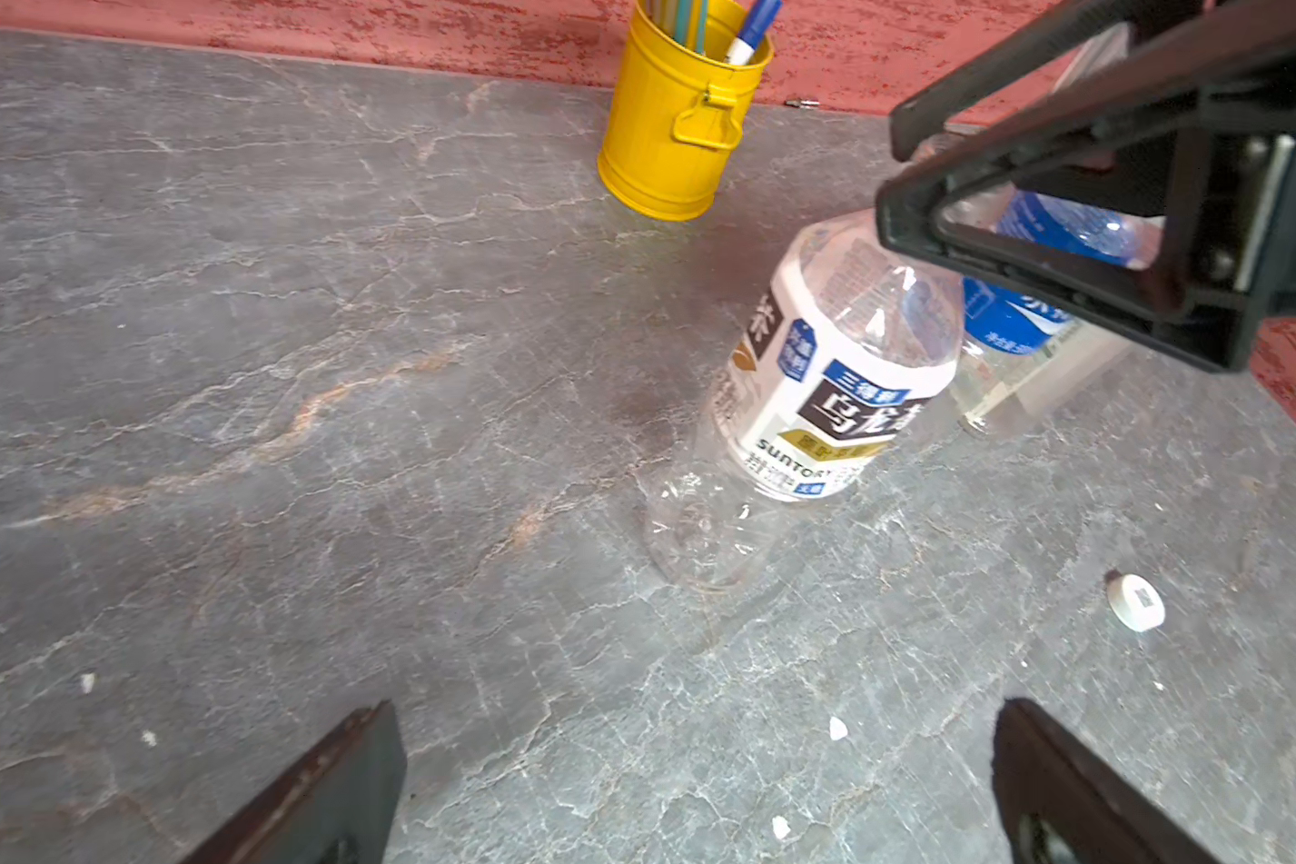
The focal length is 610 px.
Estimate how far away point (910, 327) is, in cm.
17.2
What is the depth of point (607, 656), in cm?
27.0
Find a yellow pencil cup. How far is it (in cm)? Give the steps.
Location: (683, 97)
Edges: (615, 88), (745, 118)
Span in the image = √((745 - 615)² + (118 - 88)²) = 133 px
True span ≈ 8.7 cm
Distance = focal length · true span / span in the image = 610 · 8.7 / 133 = 39.9 cm
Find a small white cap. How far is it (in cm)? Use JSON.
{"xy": [1137, 604], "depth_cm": 37.3}
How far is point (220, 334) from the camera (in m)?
0.293
